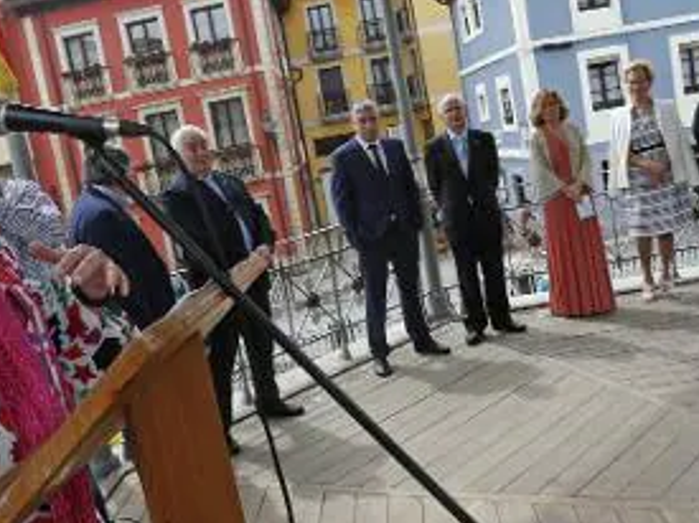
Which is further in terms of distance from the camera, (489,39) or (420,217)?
(489,39)

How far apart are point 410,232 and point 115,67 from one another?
23751 millimetres

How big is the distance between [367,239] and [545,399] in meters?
1.54

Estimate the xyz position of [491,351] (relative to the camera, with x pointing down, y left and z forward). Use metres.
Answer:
(0.59, -0.93, 5.46)

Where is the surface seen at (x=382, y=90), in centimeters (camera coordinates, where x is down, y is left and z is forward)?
(-702, -136, 3368)

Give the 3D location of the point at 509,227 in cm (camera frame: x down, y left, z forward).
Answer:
(-35, -161, 835)

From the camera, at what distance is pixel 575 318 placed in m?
5.85

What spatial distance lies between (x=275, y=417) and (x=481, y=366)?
4.31 feet

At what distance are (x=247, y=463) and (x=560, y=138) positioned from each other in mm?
3047

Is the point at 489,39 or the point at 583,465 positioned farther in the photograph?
the point at 489,39

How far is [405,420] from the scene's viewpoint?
4.49 meters

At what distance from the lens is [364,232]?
209 inches

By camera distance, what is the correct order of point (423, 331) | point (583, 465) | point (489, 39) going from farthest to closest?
point (489, 39)
point (423, 331)
point (583, 465)

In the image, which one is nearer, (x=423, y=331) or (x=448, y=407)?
(x=448, y=407)

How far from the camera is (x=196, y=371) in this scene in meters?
1.13

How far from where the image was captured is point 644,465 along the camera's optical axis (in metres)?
3.53

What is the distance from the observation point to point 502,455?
386 centimetres

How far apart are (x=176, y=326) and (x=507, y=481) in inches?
110

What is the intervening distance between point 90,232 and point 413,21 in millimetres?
29373

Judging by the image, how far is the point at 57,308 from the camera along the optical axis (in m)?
1.55

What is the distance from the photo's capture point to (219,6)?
26.9 meters

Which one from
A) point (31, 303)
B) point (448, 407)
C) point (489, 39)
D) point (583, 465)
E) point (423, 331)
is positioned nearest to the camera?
point (31, 303)

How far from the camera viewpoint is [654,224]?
5.91m
